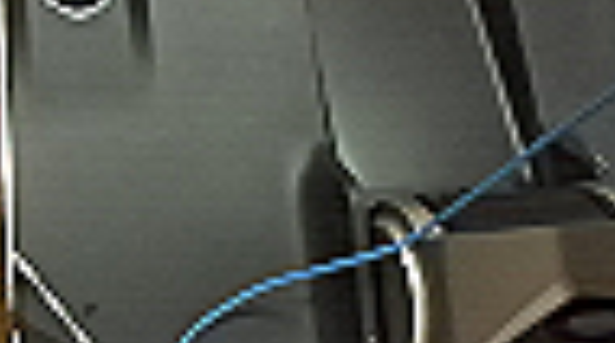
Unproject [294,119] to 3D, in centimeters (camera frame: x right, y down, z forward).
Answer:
(-1.0, -3.8, 44.4)

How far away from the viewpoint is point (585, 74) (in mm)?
543

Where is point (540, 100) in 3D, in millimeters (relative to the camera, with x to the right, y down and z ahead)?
(203, -61, 521)

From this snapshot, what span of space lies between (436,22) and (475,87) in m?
0.07

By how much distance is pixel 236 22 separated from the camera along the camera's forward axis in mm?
456

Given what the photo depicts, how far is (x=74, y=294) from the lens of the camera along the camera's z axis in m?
0.37

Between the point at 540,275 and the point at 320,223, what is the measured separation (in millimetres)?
172

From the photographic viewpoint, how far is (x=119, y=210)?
396mm

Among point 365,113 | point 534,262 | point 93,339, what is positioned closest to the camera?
point 534,262

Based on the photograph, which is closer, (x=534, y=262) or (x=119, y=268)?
(x=534, y=262)

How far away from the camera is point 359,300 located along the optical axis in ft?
1.25

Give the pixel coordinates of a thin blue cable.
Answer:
[288,281]

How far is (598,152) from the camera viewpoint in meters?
0.52

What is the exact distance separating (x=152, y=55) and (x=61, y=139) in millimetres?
89

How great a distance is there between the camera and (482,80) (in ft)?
1.79

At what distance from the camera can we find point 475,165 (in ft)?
1.69

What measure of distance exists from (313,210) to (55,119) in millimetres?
189

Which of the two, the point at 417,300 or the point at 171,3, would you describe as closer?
the point at 417,300
